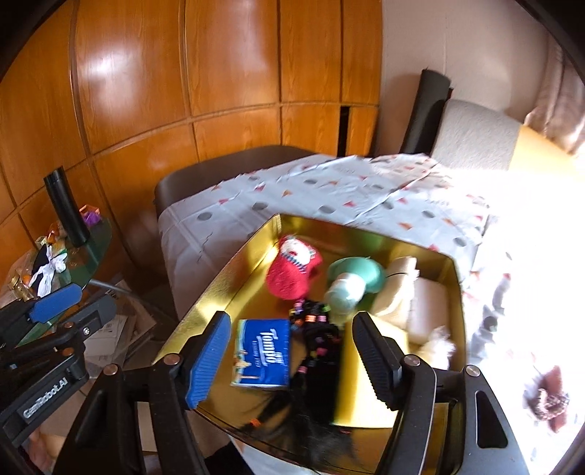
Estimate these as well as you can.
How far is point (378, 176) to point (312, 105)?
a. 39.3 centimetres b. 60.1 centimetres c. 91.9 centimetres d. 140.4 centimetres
b
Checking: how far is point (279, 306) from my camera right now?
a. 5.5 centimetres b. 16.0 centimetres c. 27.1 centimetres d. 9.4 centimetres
c
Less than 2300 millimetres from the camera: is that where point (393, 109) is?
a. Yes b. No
a
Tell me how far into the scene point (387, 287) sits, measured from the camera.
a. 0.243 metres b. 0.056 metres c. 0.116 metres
a
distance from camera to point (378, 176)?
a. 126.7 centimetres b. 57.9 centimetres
b
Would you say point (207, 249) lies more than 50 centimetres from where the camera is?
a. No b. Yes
a
